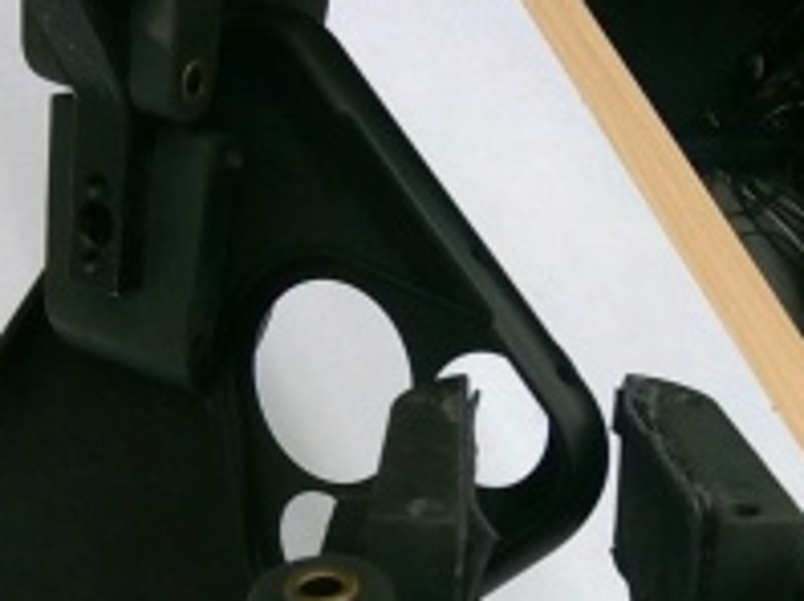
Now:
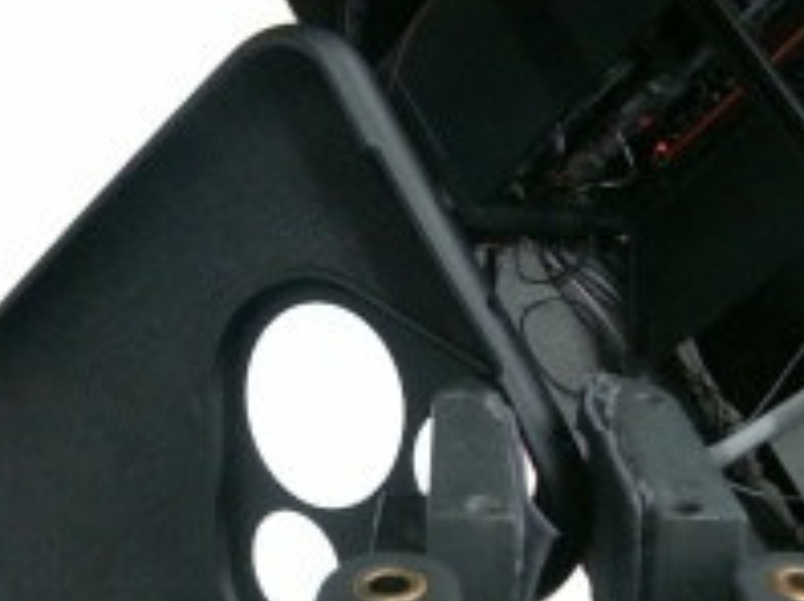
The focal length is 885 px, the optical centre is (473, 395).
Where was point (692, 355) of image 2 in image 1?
out of view
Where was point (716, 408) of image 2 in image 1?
out of view
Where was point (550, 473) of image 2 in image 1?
moved
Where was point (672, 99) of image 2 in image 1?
out of view
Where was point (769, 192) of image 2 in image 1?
out of view
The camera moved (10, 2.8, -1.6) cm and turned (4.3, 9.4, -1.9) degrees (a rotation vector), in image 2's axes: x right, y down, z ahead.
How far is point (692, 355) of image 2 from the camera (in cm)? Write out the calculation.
Match in image 1: out of view, so can't triangulate
Depth by eye ≈ 203.6 cm
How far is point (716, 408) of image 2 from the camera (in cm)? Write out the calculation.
Match in image 1: out of view, so can't triangulate
Depth by eye ≈ 205.2 cm
